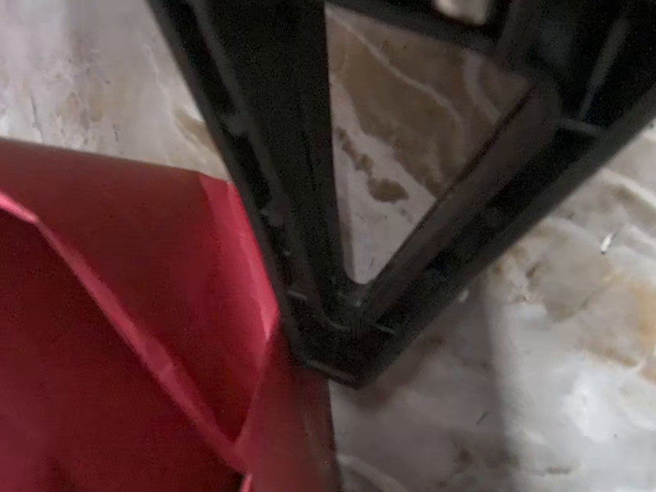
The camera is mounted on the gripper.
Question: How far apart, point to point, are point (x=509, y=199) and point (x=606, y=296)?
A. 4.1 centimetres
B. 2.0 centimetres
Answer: A

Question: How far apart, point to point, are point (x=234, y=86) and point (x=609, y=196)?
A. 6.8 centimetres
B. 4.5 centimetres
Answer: A

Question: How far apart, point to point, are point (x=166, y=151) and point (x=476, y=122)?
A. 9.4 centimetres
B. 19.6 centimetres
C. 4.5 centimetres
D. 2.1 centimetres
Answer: A

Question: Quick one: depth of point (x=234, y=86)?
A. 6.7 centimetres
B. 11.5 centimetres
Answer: A

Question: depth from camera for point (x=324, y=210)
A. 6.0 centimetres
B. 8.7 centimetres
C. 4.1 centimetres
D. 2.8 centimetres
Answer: B

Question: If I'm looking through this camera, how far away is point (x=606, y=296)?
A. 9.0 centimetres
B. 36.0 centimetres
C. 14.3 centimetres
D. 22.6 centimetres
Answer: A

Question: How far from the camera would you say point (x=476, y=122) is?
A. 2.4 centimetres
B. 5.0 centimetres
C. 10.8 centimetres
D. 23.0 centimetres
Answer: C

